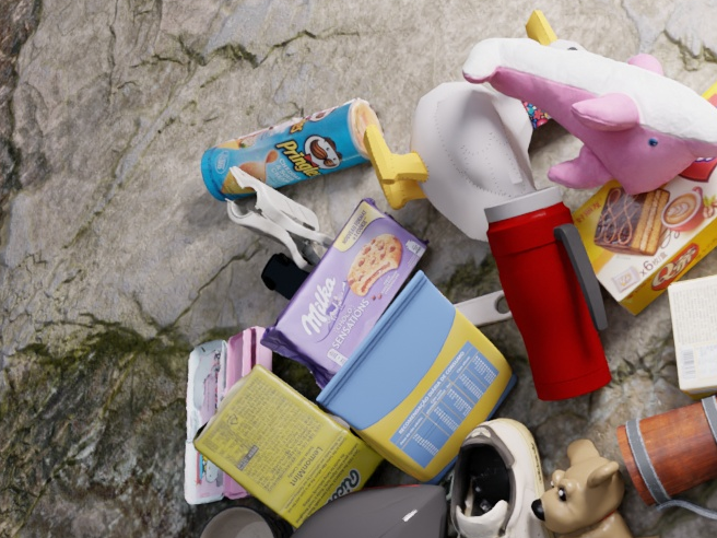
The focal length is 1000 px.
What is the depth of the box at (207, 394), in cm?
120.8
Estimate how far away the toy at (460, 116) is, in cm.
107.3
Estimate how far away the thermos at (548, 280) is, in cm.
97.7
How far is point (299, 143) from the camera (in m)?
1.194
